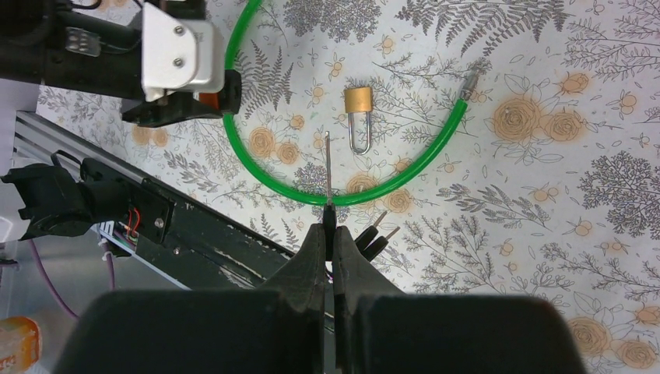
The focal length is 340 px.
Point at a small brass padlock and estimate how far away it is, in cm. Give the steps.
Position in the image: (358, 104)
Edge pixels: (357, 88), (361, 154)
Size in the image = sqrt((361 - 357)**2 + (154 - 88)**2) = 66 px
Physical size ~ 7.3 cm
Distance from the camera = focal length * physical size / size in the image = 340 * 7.3 / 66 = 37.6 cm
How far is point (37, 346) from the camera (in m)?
0.645
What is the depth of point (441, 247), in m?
0.363
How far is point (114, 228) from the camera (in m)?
0.550
